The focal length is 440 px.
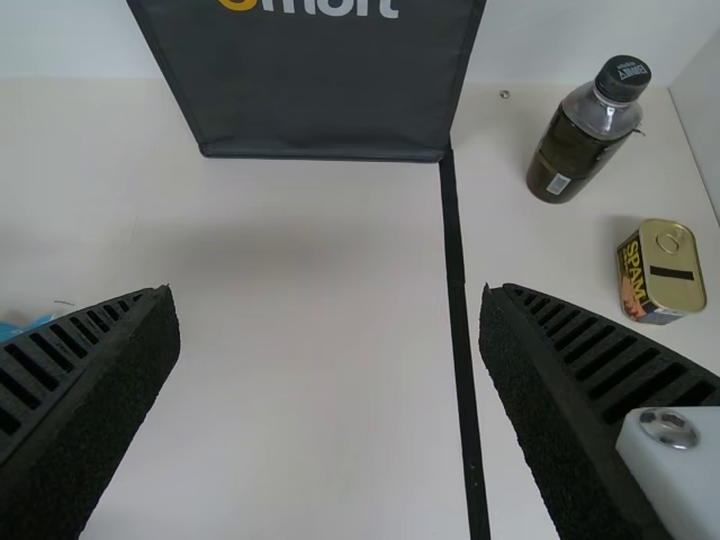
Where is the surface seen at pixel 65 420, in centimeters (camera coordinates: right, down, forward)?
(-4.7, 2.4, 6.9)

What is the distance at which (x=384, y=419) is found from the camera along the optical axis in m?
0.413

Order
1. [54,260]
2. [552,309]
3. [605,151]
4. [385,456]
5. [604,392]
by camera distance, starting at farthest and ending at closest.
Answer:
[54,260] → [605,151] → [385,456] → [552,309] → [604,392]

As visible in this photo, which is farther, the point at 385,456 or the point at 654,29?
the point at 654,29

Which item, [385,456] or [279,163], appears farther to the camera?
[279,163]

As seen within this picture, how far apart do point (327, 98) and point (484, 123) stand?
0.733ft

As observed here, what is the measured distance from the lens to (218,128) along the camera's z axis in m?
0.501

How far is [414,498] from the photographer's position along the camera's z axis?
15.15 inches

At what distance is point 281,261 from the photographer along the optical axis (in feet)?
1.578

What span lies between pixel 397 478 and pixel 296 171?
35.2 cm

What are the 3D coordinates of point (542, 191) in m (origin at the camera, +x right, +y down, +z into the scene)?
(0.209, -0.089, 0.506)

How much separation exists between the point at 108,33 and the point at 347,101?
1.079 feet

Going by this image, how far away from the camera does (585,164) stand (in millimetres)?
448

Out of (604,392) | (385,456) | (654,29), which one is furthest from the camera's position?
(654,29)

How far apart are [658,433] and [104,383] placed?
0.090 metres

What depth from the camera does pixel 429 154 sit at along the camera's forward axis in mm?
526

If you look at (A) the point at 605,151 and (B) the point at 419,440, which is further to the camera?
(A) the point at 605,151

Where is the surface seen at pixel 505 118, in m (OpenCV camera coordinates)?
(0.189, -0.197, 0.573)

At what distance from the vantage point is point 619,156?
1.807 ft

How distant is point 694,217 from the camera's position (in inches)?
20.27

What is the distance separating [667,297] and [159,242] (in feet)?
1.725

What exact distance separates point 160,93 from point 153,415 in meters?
0.415

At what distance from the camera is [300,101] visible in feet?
1.517
